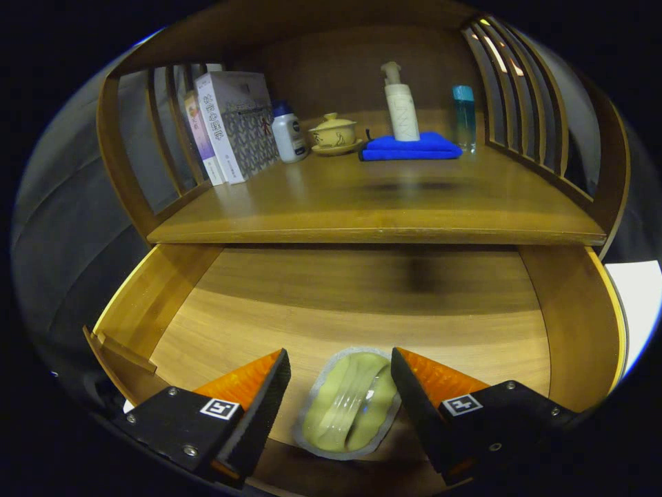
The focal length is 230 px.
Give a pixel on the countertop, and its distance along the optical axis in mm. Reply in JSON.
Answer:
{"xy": [372, 208], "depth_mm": 176}

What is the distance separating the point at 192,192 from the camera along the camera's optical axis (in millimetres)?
337

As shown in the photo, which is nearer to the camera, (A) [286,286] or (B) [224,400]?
(B) [224,400]

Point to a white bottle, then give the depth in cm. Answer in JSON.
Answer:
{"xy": [289, 134], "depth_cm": 33.2}

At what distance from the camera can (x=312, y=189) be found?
9.34 inches

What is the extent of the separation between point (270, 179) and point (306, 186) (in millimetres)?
97

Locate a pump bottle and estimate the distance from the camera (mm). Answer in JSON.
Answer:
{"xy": [400, 103], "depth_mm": 289}

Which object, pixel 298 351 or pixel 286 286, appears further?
pixel 286 286

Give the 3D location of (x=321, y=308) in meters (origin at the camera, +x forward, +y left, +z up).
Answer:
(0.245, 0.011, -0.076)

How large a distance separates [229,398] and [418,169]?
0.958 feet

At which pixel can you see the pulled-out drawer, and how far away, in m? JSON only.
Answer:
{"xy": [165, 304], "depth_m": 0.265}

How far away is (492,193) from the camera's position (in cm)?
16.7

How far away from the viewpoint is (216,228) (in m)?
0.209

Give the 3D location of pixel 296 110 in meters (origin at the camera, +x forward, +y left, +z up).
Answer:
(0.406, 0.077, 0.351)

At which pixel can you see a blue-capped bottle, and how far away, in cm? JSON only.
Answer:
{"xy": [464, 114], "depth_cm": 25.7}

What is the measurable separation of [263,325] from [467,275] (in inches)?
9.97

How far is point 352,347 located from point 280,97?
1.800ft

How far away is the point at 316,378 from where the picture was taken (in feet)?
0.573

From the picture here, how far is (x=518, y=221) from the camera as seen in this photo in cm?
12.7

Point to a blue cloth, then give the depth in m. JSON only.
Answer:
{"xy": [412, 147], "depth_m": 0.269}

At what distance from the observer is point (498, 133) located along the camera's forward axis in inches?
10.95

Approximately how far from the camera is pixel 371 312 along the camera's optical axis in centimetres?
22.5
